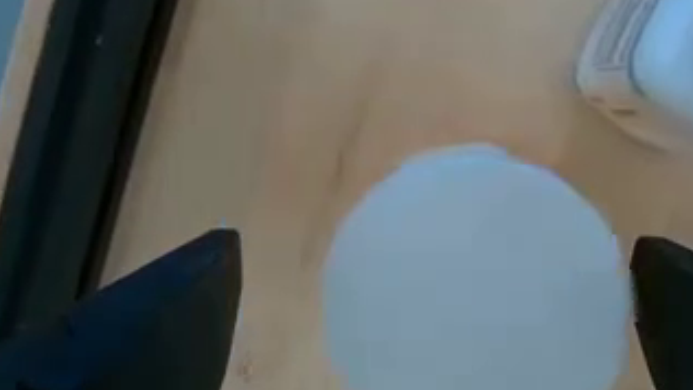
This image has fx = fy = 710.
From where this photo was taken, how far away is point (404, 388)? About 4.1 inches
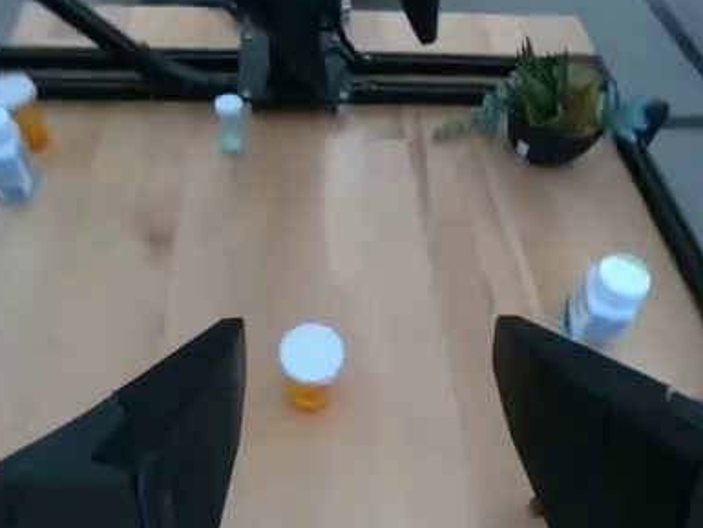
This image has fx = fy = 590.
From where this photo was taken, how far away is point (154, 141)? About 24.2 inches
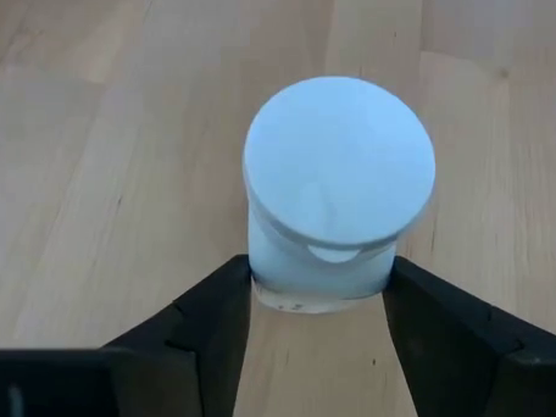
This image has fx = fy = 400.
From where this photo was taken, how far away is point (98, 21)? About 7.3 inches
